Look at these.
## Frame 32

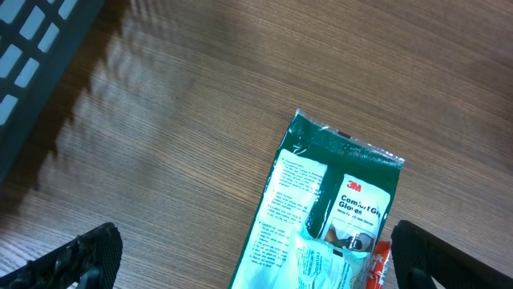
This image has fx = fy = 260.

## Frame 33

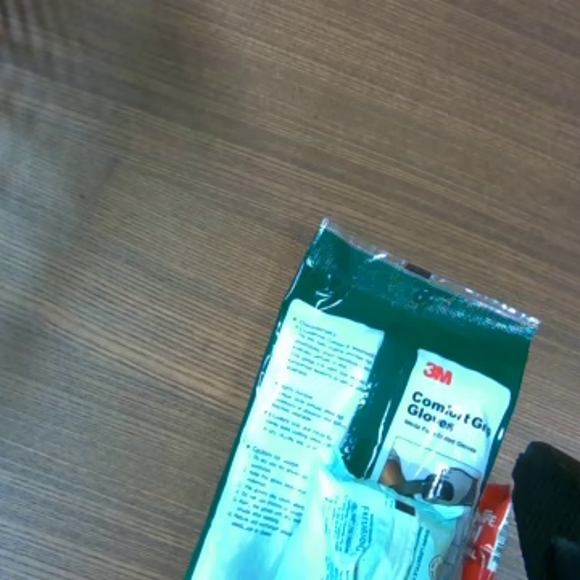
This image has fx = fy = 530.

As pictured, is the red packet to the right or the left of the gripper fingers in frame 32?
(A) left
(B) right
(B) right
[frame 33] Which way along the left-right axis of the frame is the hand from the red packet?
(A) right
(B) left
(B) left
